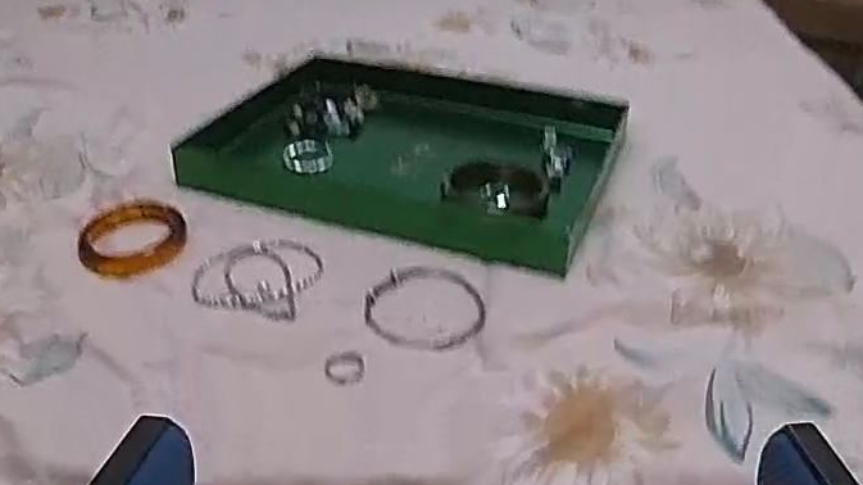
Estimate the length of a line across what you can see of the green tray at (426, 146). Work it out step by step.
Actual span: about 30.8 cm
Opposite edges: (222, 113), (600, 191)
Span in pixels = sqrt((600 - 222)^2 + (191 - 113)^2) = 386 px
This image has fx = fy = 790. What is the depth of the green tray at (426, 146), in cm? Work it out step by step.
Distance = focal length * actual span / span in pixels = 790 * 30.8 / 386 = 63.0 cm
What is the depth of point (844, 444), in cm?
35.0
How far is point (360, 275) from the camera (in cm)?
47.8
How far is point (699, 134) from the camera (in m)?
0.669
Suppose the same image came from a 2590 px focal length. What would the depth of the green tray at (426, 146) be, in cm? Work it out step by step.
Distance = focal length * actual span / span in pixels = 2590 * 30.8 / 386 = 206.7 cm
